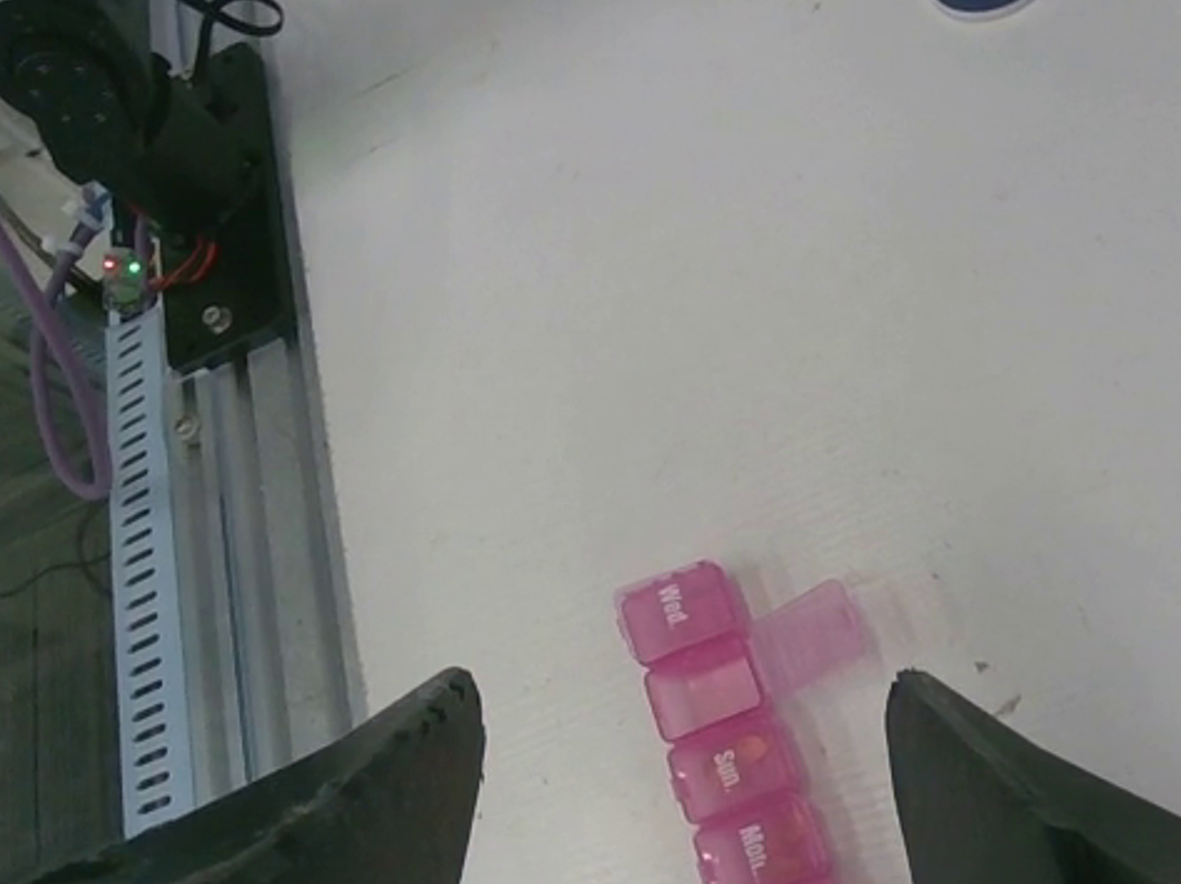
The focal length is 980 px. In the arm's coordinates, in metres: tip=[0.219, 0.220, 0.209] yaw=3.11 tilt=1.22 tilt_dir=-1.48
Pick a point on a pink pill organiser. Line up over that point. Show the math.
Pink pill organiser: pixel (722, 667)
Spot straight below the gripper: (861, 802)
Offset right in the image ≈ -0.042 m
Offset up in the image ≈ 0.044 m
Image right, in the arm's axes = (cos(yaw), sin(yaw)) = (cos(3.11), sin(3.11)) = (-1.000, 0.032)
Image up, in the arm's axes = (-sin(yaw), cos(yaw)) = (-0.032, -1.000)
Move = offset right · image right + offset up · image up = -0.042 · (-1.000, 0.032) + 0.044 · (-0.032, -1.000) = (0.041, -0.045) m
New position = tip + move = (0.219, 0.220) + (0.041, -0.045) = (0.260, 0.175) m
Distance to move = √(0.041² + (-0.045)²) = 0.061 m
Already lined up (within 0.02 m)? 0.061 ≥ 0.02, so no
